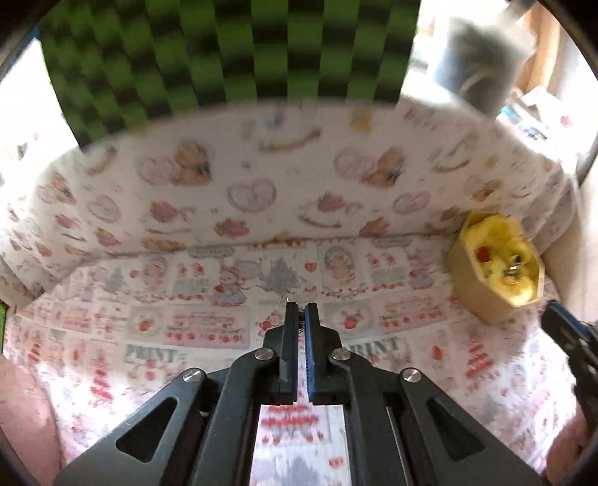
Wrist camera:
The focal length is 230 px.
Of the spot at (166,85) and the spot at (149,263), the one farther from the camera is the spot at (149,263).
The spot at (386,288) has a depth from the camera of 19.2 centimeters.
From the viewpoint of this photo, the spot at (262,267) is 20.0 centimeters away.
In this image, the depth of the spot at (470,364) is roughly 14.6 centimeters.
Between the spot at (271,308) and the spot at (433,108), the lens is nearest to the spot at (433,108).
